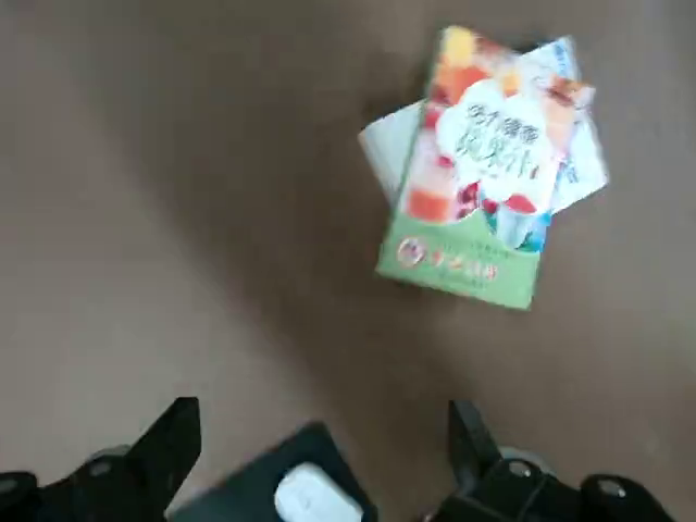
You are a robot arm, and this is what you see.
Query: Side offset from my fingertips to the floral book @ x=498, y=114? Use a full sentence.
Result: The sideways correction needed to align the end effector with the floral book @ x=498, y=114 is 15.5 centimeters to the right.
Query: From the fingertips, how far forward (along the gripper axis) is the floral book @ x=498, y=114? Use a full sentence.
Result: In the pointing direction, the distance still to close between the jaws and the floral book @ x=498, y=114 is 29.9 centimeters.
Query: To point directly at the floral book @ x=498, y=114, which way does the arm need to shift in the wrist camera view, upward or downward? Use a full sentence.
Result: To point right at the floral book @ x=498, y=114, the image-frame shift for the gripper is up.
